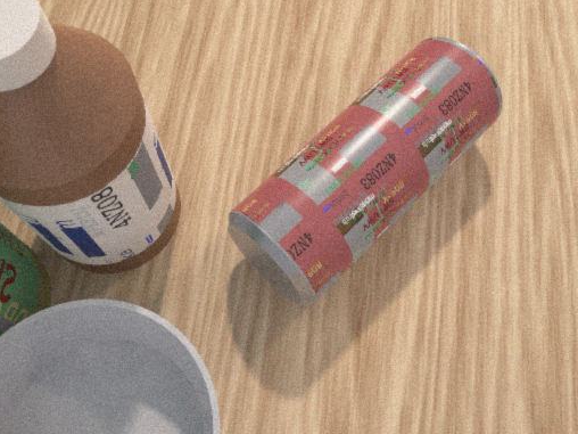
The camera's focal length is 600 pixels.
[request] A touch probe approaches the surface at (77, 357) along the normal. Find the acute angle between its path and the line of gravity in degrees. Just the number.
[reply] 0
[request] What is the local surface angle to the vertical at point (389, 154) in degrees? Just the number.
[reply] 71
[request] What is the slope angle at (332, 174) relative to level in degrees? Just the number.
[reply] 3
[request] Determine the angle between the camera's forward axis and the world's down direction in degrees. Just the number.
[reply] 22
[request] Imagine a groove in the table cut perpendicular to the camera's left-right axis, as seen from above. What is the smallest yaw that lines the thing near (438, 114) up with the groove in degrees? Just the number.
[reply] 43
